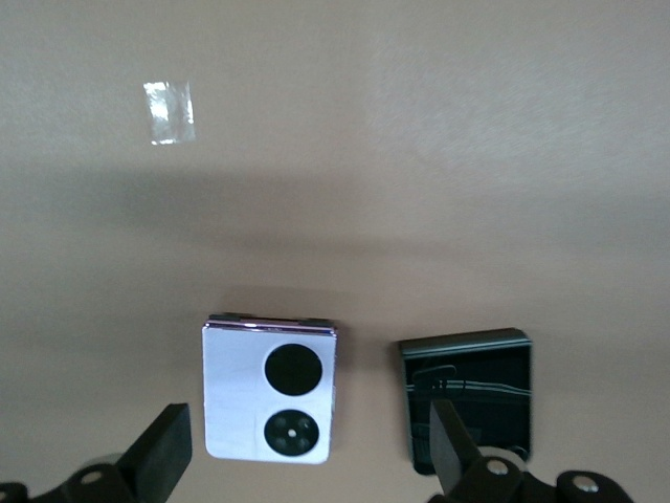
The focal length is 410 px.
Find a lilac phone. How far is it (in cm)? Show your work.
Pixel: (271, 389)
Endpoints: (203, 388), (334, 392)
Size in the image = sqrt((334 - 203)**2 + (392 - 388)**2) = 131 px
Physical size ~ 7.4 cm
Depth = focal length * physical size / size in the image = 410 * 7.4 / 131 = 23.2 cm
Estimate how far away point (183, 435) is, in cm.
14.5
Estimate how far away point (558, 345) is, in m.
0.23
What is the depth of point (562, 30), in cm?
19.8
